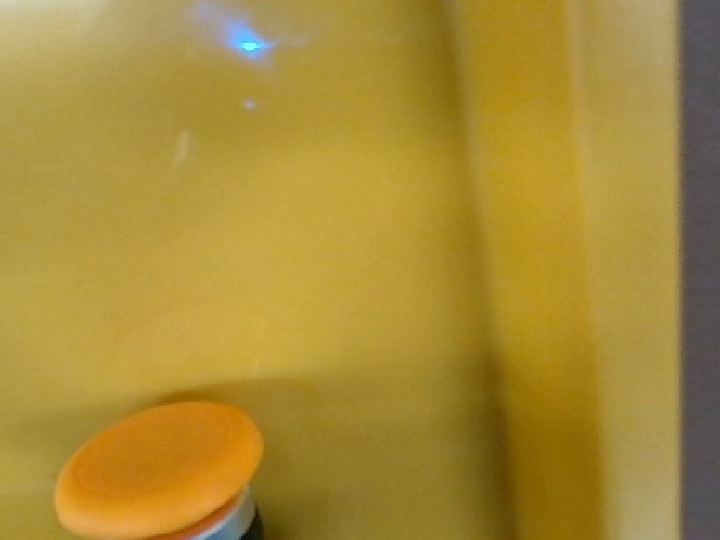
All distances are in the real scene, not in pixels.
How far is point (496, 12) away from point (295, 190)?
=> 4.6 cm
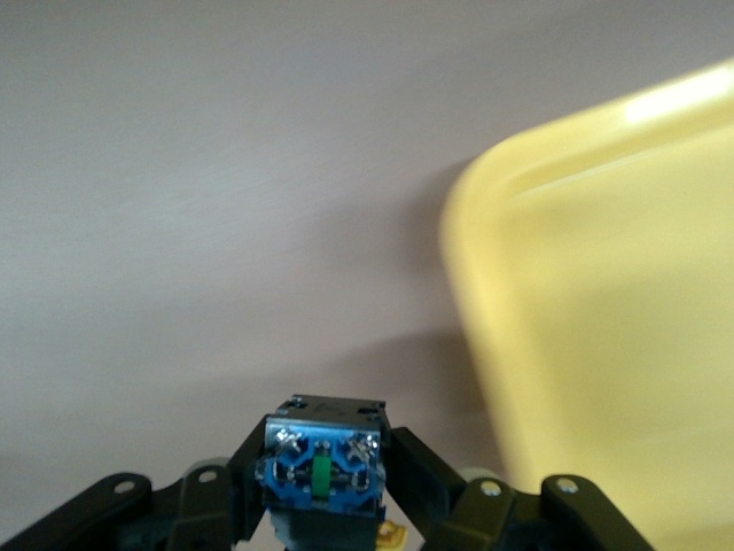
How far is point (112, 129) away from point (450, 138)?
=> 16.2 cm
